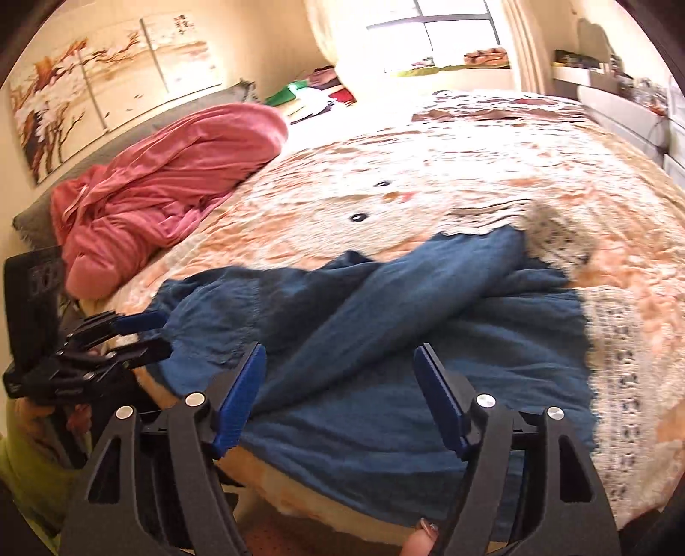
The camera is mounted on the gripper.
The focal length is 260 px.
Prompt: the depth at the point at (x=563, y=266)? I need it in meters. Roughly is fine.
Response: ~0.17 m.

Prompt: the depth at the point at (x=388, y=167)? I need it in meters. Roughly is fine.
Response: ~0.50 m.

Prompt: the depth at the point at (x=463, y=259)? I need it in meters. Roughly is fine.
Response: ~0.20 m.

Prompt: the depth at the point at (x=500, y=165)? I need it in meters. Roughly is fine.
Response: ~0.37 m.

